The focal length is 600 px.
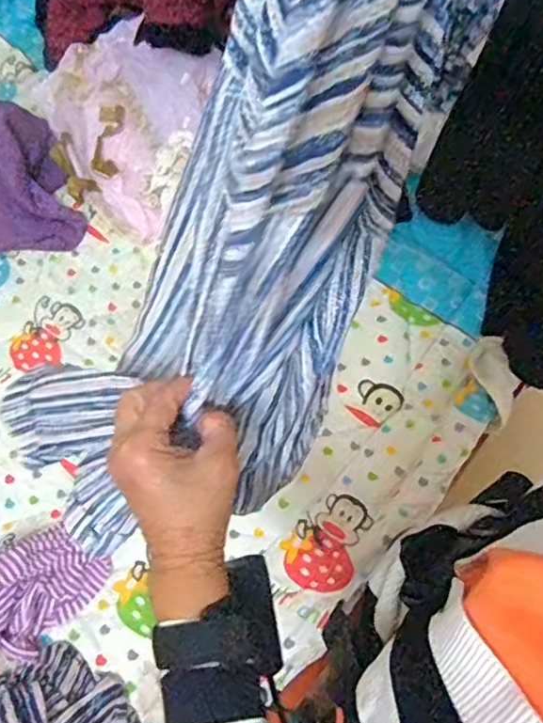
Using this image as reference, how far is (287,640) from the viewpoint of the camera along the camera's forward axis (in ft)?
2.572

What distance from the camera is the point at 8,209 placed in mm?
1020

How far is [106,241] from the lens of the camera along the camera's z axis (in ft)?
3.455

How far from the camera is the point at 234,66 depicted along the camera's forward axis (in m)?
0.275

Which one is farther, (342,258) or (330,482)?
(330,482)

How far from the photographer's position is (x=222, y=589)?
0.331 metres

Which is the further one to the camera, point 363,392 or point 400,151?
point 363,392

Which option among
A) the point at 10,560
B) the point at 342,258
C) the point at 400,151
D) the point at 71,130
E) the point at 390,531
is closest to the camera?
the point at 400,151

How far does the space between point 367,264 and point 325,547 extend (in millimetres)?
605

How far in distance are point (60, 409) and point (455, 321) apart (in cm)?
72.9

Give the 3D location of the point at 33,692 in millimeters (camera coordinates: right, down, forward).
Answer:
(-302, 421, 723)

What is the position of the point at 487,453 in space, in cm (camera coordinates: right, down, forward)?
(30.0, 13.1, 86.7)

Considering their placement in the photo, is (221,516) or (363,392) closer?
(221,516)

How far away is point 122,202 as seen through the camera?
1.083 meters

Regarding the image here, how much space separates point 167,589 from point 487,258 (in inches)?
34.33

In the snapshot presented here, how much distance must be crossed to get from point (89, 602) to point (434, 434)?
1.827 feet

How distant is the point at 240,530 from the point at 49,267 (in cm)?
56.2

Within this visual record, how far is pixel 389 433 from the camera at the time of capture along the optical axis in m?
0.942

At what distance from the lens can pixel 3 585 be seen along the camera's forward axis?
753mm

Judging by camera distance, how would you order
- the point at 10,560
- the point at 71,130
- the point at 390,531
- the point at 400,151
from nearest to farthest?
the point at 400,151 → the point at 10,560 → the point at 390,531 → the point at 71,130

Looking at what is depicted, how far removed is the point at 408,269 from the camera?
41.82 inches

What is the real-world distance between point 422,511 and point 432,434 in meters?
0.129

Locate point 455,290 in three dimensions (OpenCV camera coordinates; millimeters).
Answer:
(303, -115, 1037)
